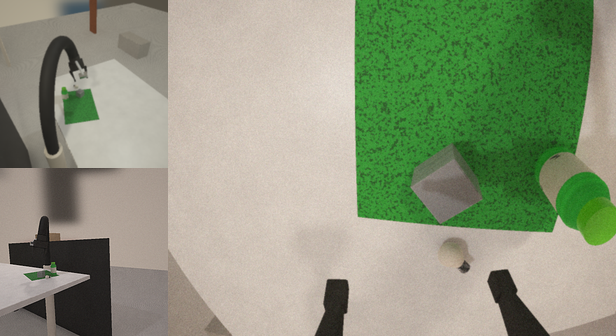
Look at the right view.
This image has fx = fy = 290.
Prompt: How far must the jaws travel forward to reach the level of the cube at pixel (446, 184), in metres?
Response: It's 0.091 metres.

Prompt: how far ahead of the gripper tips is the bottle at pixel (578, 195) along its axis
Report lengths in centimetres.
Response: 4.1 centimetres along the approach axis.

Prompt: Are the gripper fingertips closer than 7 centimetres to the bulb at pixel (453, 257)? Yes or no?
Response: No.

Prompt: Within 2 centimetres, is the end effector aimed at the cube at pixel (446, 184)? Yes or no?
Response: No.

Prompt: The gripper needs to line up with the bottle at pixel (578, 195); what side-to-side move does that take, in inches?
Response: It comes to 4.5 inches to the right.

